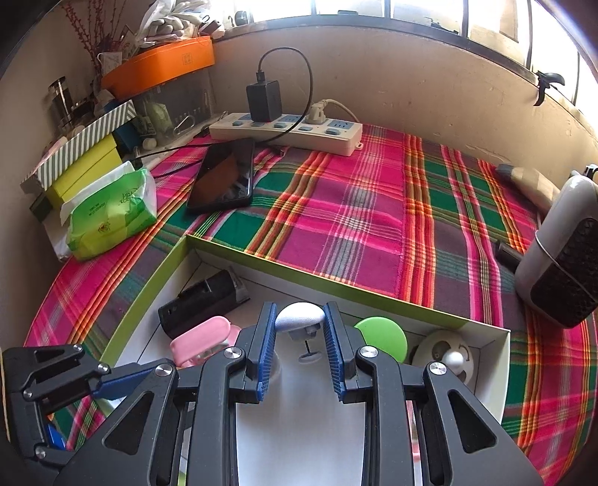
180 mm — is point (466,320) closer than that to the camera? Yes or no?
Yes

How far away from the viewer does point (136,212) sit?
It's 199 mm away.

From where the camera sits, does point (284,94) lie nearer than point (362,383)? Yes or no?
No

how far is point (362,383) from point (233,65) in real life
approx 572 mm

